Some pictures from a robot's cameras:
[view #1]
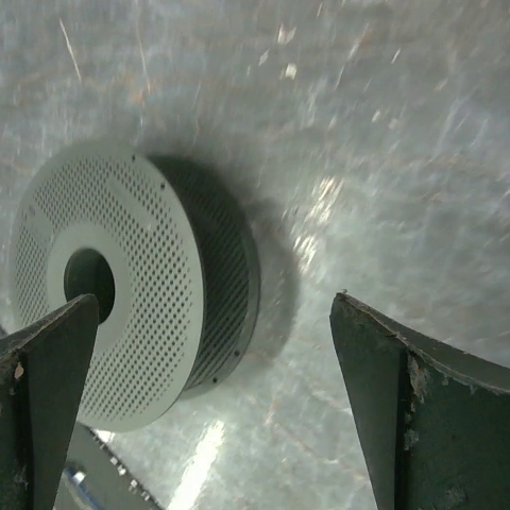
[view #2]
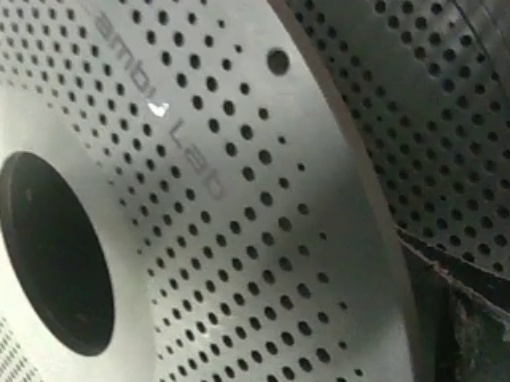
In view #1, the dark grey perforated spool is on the left.
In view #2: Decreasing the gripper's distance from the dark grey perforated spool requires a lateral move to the right.
